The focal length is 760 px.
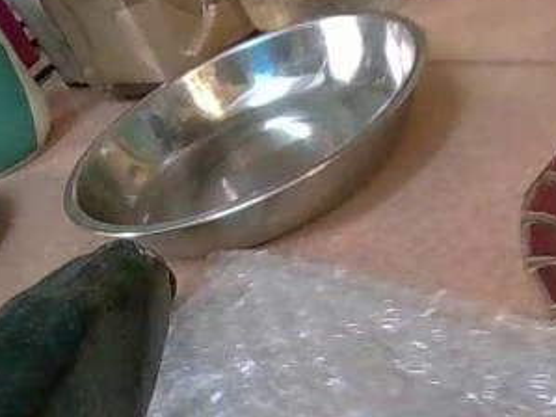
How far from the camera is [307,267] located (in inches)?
9.07

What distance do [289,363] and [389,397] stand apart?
0.114ft

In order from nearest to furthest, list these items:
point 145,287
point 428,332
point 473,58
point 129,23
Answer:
point 145,287 → point 428,332 → point 473,58 → point 129,23

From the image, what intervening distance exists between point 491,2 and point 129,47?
20.5 centimetres

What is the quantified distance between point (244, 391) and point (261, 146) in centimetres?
17.1

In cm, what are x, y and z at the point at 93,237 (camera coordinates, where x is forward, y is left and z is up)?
(35.1, 8.5, -1.4)

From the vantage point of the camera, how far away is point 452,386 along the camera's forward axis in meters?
0.17

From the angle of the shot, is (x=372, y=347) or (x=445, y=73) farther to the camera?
(x=445, y=73)

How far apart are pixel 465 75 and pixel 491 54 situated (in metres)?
0.02

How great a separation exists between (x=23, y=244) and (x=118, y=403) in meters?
0.32

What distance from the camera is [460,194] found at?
256 millimetres

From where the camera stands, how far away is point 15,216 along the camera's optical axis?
41.6cm

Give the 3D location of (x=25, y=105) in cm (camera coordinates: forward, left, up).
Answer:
(47.0, 15.4, 6.3)

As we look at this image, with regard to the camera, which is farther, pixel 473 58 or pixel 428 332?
pixel 473 58

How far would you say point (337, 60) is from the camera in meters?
0.35

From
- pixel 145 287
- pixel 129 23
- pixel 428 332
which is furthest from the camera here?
pixel 129 23

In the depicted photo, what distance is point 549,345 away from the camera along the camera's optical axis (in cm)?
16.2

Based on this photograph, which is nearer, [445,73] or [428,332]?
[428,332]

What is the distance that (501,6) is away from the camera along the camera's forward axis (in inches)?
14.36

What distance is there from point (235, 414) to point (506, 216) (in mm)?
107

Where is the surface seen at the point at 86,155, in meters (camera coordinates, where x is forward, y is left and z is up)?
(0.342, 0.085, 0.023)

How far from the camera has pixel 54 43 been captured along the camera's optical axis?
530 mm

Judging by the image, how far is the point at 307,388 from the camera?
0.19 meters
